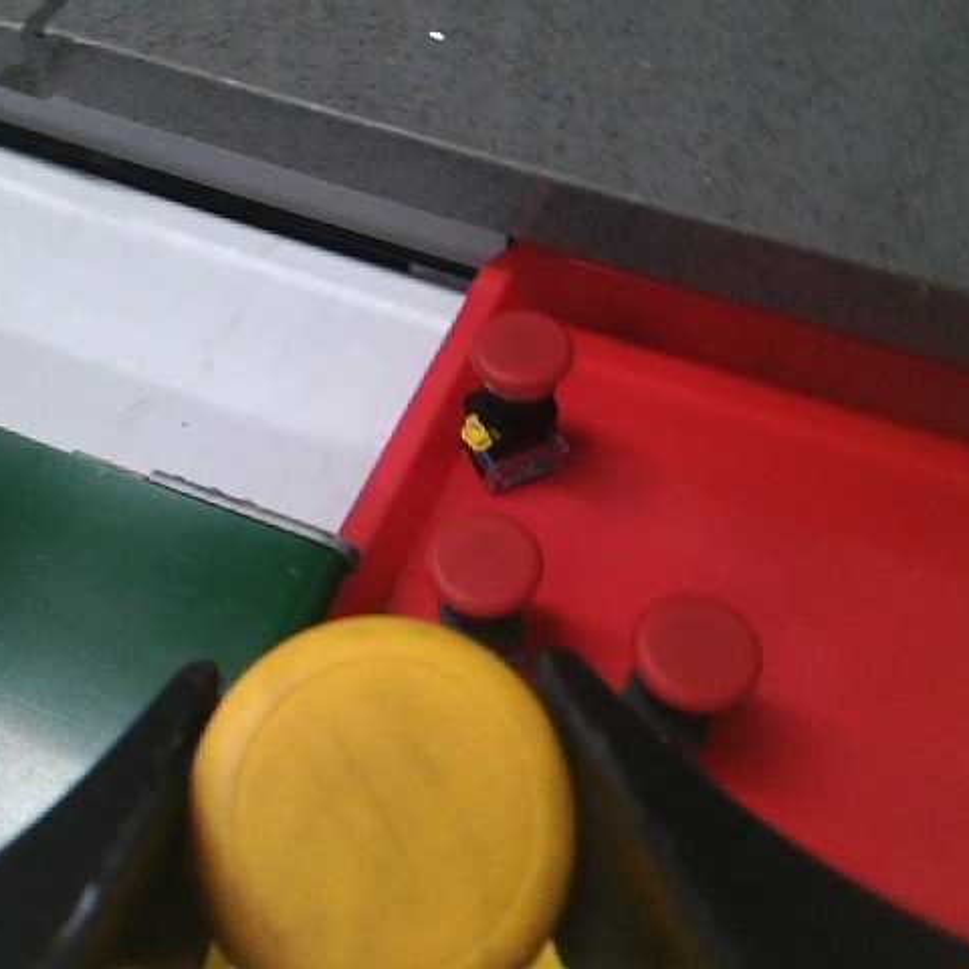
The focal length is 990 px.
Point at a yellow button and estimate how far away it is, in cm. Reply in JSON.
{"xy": [382, 802], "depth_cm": 8.7}
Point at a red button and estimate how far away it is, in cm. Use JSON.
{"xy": [485, 560], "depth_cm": 32.0}
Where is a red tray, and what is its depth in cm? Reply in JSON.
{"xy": [863, 533], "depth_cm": 39.9}
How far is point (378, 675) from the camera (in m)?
0.09
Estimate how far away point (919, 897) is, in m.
0.33
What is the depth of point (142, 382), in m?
0.46
